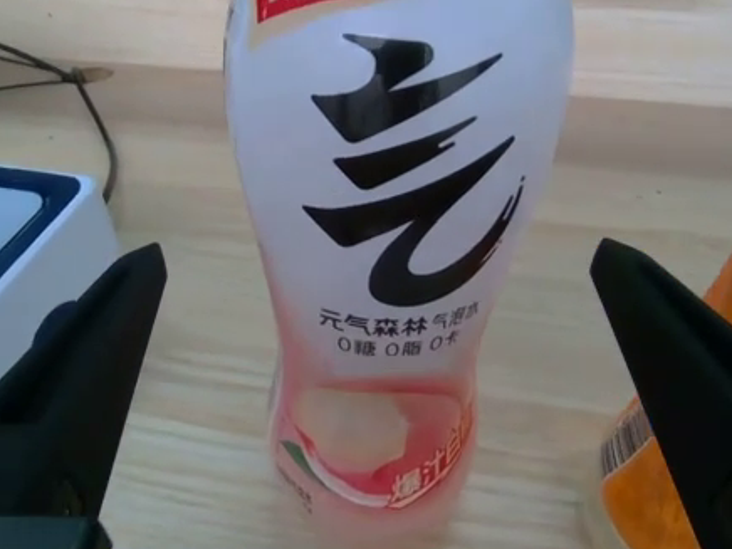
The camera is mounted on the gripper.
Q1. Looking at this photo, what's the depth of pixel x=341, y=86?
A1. ~8.0 cm

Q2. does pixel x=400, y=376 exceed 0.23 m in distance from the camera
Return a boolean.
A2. False

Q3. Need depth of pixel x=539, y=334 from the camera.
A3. ~25.6 cm

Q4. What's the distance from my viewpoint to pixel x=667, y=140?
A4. ~41.3 cm

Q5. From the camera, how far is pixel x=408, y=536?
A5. ~18.3 cm

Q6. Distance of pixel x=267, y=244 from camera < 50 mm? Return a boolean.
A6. False

